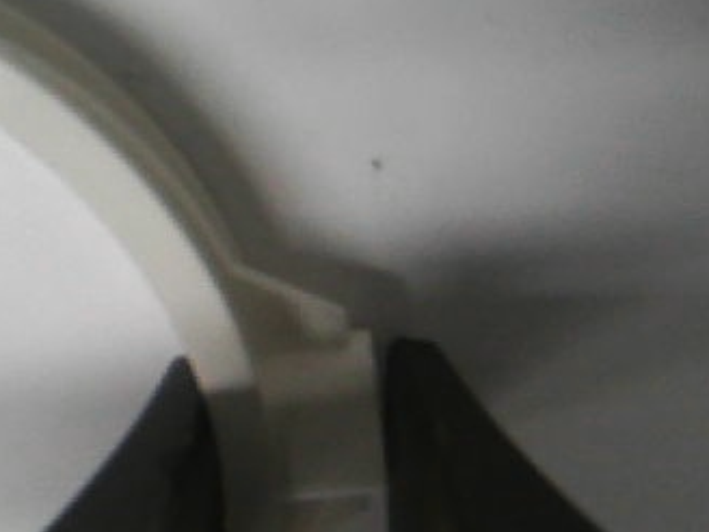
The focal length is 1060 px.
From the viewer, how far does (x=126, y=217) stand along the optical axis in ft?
0.346

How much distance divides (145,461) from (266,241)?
0.045 meters

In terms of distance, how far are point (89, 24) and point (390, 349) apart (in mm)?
52

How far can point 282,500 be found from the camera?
11.2 centimetres

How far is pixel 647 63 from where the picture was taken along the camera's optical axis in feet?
0.411

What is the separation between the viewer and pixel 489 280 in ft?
0.438

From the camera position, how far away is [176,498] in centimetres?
8.7

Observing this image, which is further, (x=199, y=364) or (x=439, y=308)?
(x=439, y=308)

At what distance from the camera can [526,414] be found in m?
0.140

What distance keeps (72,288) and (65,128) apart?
36 mm

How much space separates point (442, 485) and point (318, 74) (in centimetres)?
5.5

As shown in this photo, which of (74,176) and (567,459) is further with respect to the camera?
(567,459)

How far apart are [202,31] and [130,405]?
1.95 inches

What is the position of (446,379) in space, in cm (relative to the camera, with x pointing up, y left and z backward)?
(-1.1, -0.9, -10.6)

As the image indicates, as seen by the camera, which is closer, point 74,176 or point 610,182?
point 74,176

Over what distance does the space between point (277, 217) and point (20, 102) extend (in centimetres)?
3.8

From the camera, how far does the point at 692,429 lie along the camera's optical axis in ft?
0.461

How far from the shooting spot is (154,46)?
12.3 centimetres

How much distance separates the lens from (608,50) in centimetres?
12.5

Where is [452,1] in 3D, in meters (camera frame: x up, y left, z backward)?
(0.031, -0.012, -0.122)

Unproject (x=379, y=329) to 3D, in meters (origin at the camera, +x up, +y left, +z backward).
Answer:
(-0.008, -0.003, -0.135)
